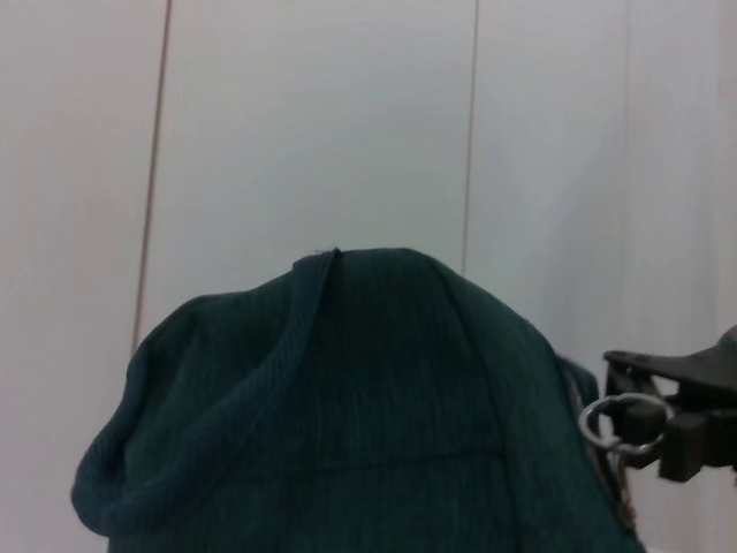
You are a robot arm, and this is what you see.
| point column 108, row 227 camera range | 49.8 centimetres |
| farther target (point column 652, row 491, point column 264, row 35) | Point column 652, row 491 |
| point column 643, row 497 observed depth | 103.6 centimetres |
